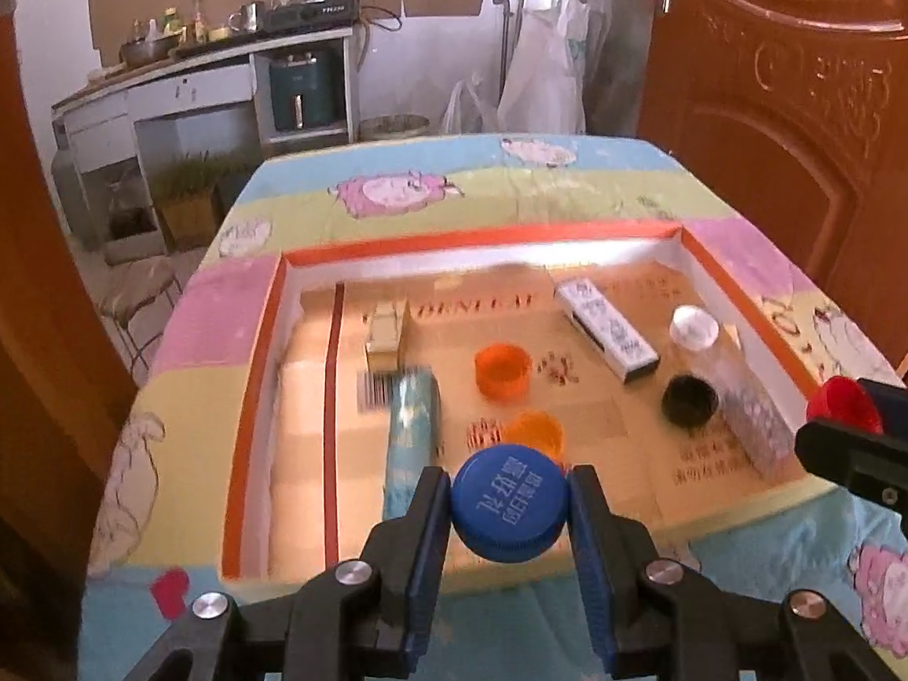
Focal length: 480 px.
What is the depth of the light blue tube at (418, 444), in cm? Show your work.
Actual size ≈ 2.4 cm
Edge pixels: (387, 442), (439, 446)
Size in the image = √((439 − 387)² + (446 − 442)²) = 52 px
Distance from the camera = focal length × actual size ÷ size in the image = 480 × 2.4 ÷ 52 = 22.2 cm
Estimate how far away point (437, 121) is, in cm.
179.9
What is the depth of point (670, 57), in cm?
86.2
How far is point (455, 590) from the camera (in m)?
0.171
